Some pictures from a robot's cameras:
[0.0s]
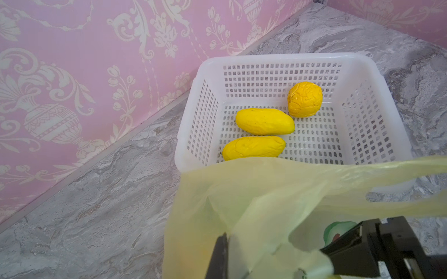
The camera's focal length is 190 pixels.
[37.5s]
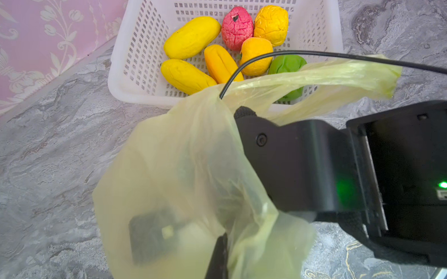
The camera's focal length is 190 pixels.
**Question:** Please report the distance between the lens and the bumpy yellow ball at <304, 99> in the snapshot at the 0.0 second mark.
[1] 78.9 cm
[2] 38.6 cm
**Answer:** 2

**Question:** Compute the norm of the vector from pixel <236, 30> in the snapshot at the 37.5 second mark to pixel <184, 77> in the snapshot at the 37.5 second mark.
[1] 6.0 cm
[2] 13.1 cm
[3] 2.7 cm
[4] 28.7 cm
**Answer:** 2

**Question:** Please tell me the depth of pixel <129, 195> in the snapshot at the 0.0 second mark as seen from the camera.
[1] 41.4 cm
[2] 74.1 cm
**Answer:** 1

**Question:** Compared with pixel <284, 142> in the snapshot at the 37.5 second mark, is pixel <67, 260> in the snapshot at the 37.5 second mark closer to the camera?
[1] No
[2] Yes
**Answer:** 1

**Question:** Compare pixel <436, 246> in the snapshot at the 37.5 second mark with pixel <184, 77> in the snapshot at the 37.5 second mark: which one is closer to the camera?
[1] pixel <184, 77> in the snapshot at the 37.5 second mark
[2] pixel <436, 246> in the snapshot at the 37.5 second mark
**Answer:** 2

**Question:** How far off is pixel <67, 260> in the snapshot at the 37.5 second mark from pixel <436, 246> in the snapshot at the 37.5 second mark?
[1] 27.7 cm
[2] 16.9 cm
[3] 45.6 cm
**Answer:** 3

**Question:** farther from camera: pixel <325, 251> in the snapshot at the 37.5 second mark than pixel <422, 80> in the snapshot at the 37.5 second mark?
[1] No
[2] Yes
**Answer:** 1

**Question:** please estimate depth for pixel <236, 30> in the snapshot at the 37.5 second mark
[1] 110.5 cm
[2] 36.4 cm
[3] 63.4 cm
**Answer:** 2

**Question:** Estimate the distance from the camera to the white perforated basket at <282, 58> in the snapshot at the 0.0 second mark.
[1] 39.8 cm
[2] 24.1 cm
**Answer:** 1

